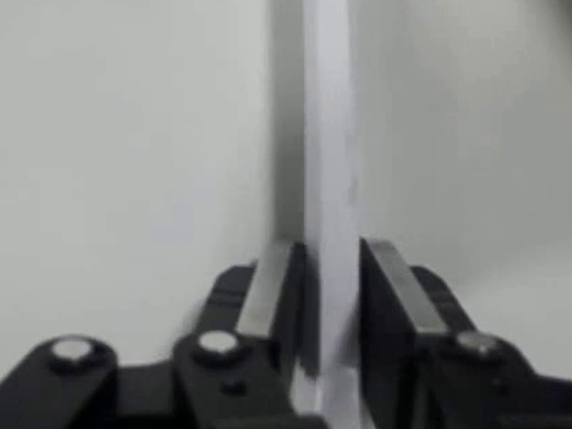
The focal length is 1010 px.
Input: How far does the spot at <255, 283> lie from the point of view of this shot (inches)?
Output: Depth: 6.0 in.
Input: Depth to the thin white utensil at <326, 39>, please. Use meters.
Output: Its depth is about 0.160 m.
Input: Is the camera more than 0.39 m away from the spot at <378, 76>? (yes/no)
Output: No.
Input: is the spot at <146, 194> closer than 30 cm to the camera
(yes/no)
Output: Yes.
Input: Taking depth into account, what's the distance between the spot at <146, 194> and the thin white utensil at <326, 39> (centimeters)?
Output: Estimated: 4.3 cm.
